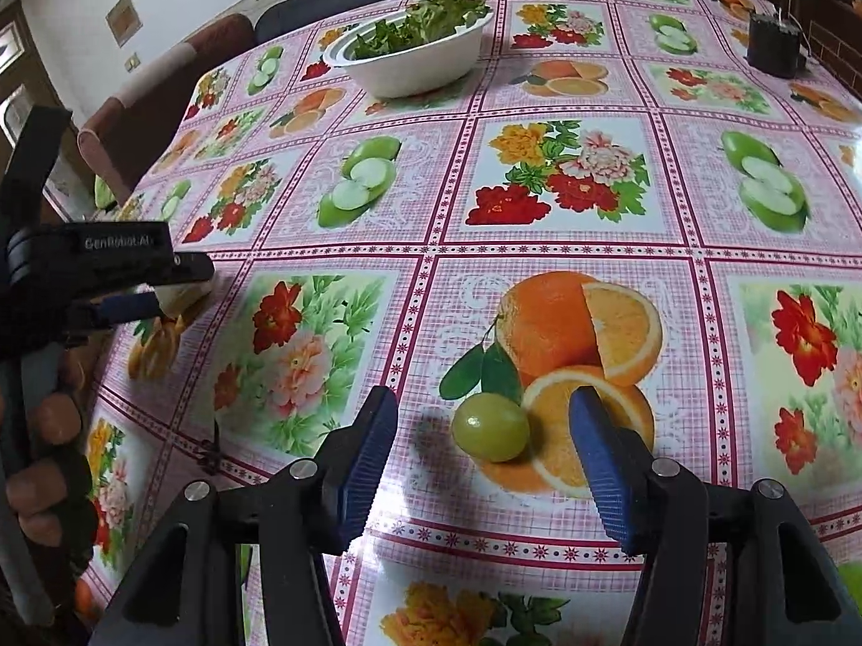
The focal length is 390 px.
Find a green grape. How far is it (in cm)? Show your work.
Location: (488, 427)
Opposite edges: (453, 416), (527, 437)
Apparent size = √((527 - 453)² + (437 - 416)²) = 77 px
Real size ≈ 2.4 cm
Depth = focal length × real size / apparent size = 390 × 2.4 / 77 = 12.2 cm
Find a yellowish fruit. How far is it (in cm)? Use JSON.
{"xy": [624, 318], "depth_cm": 14.2}
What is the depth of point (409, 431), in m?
0.132
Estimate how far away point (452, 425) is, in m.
0.120
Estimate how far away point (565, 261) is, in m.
0.164
